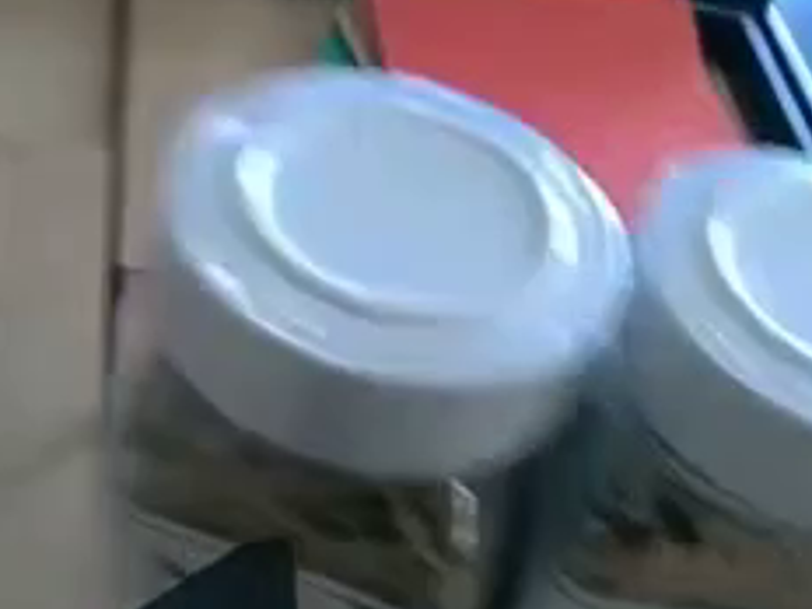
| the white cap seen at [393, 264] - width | 4 cm |
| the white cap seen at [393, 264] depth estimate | 10 cm |
